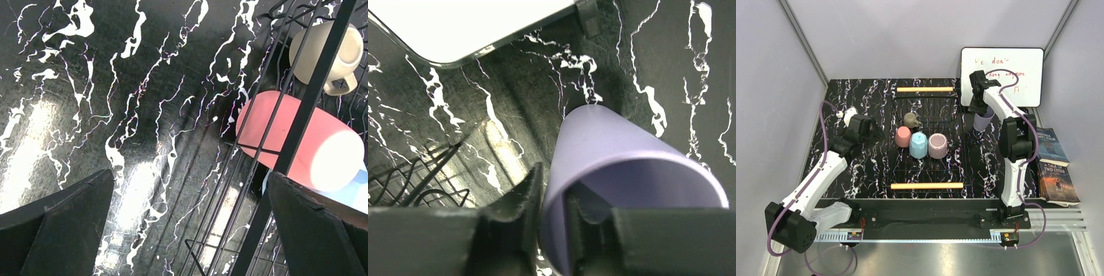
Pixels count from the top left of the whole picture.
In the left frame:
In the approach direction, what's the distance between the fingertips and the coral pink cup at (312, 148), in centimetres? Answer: 4.5 cm
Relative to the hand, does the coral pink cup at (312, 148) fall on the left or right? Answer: right
